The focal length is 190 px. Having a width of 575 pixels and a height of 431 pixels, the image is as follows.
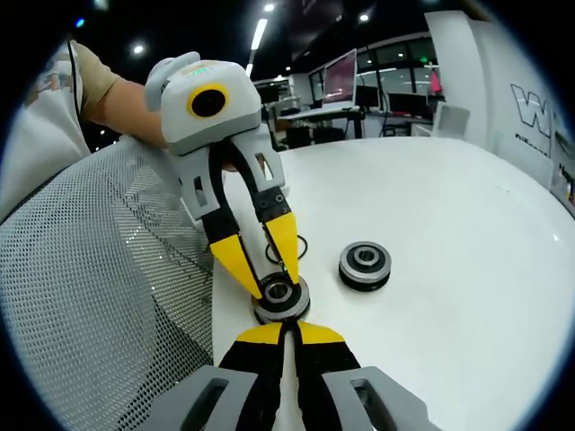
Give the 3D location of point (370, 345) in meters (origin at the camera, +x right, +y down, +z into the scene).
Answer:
(0.053, 0.077, 0.099)

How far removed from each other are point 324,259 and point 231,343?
0.11 meters

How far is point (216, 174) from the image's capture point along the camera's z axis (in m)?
0.14

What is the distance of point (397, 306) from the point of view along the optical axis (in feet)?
0.38

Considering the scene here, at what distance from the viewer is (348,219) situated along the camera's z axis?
0.704 feet

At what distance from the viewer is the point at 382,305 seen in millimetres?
121

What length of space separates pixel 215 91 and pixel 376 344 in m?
0.19

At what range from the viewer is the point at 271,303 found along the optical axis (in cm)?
12.1

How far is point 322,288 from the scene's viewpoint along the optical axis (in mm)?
146

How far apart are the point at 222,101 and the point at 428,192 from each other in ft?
0.97

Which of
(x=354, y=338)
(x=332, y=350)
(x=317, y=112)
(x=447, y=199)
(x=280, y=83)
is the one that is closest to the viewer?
(x=332, y=350)

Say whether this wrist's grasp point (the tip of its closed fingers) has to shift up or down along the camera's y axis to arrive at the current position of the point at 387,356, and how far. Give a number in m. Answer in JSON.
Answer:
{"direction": "down", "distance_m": 0.021}

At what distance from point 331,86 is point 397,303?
86.5cm

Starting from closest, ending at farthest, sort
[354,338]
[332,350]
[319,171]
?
[332,350] → [354,338] → [319,171]

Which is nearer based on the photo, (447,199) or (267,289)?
(267,289)

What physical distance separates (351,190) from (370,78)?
3.99 metres

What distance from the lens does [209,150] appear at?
126 millimetres

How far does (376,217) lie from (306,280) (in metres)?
0.12

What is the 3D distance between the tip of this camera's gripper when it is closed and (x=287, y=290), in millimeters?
19

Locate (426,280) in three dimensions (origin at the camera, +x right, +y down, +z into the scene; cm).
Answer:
(11.6, 4.5, 12.7)

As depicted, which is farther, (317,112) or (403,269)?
(317,112)

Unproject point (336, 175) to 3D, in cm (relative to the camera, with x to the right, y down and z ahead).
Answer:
(8.3, -9.3, 32.5)

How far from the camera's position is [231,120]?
105 mm

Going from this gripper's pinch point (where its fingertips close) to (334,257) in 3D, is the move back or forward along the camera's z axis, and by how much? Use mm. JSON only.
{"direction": "forward", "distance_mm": 46}

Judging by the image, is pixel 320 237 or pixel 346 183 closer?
pixel 320 237

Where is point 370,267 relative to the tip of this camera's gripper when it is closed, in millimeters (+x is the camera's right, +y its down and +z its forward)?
(56, -32, 5)

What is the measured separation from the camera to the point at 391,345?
0.10m
